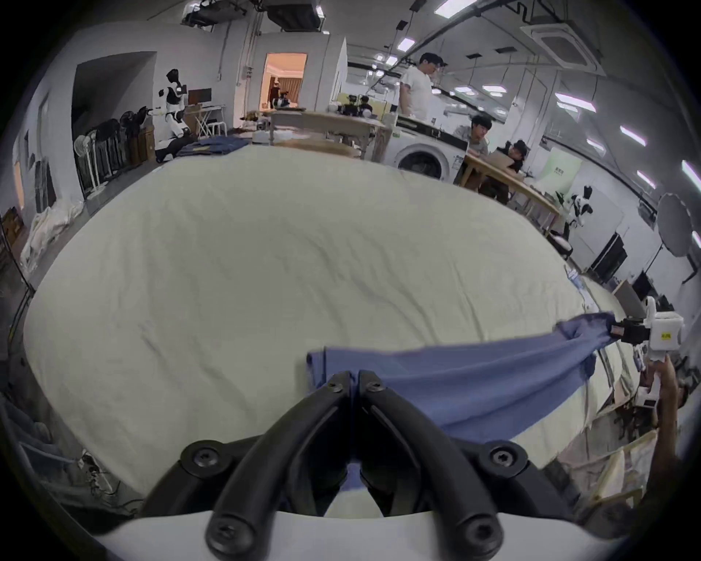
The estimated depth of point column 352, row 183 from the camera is 22.6 inches.
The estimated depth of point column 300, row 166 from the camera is 23.9 inches.
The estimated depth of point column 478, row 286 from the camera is 13.8 inches.
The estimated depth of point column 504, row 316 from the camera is 12.2 inches.
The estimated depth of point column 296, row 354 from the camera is 7.9 inches.
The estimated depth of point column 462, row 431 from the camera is 5.1 inches.
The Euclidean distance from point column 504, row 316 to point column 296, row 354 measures 13.9 inches.
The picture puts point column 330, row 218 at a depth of 15.5 inches.
